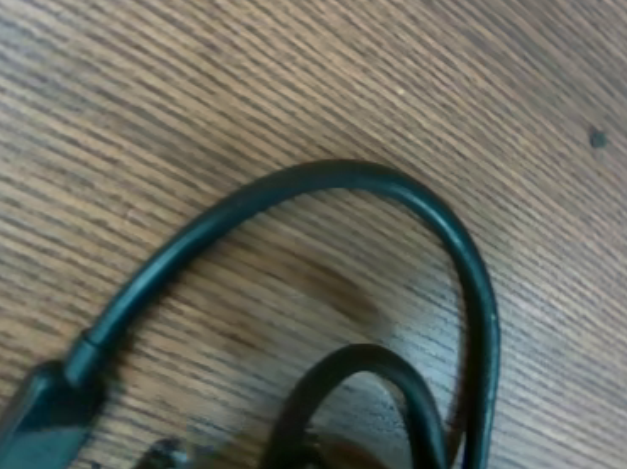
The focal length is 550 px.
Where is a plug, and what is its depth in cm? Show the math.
Position in the image: (39, 434)
Opposite edges: (4, 413), (75, 455)
Apparent span = sqrt((75 - 4)**2 + (455 - 413)**2) = 82 px
True span ~ 1.6 cm
Depth = focal length * true span / apparent span = 550 * 1.6 / 82 = 10.7 cm
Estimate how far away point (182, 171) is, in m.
0.101
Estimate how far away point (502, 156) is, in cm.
11.9
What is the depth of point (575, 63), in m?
0.119
